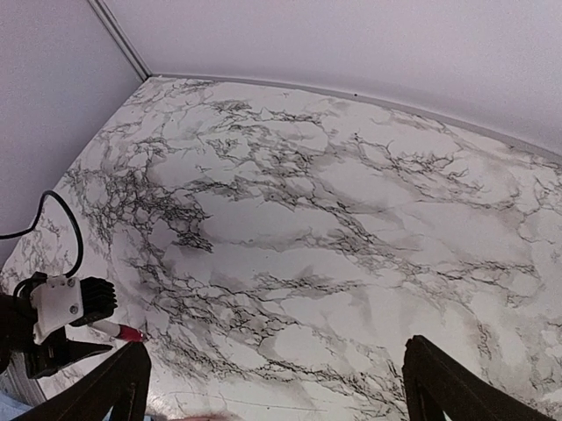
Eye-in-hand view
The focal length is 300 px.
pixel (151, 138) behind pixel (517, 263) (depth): 32.3 cm.
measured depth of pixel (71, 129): 68.1 cm.
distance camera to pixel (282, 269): 35.2 cm.
